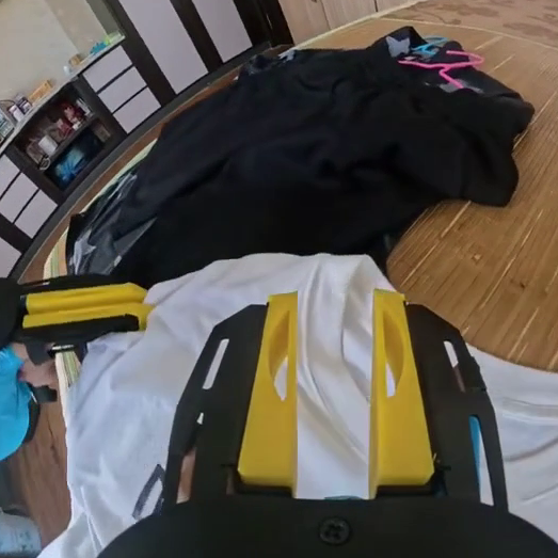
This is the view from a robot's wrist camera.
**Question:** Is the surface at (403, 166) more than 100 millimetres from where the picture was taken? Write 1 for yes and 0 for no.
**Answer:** 1

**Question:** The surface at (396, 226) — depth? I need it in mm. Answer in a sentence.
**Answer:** I'd say 241 millimetres.

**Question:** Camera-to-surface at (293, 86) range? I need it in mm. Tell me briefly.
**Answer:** Estimated at 465 millimetres.

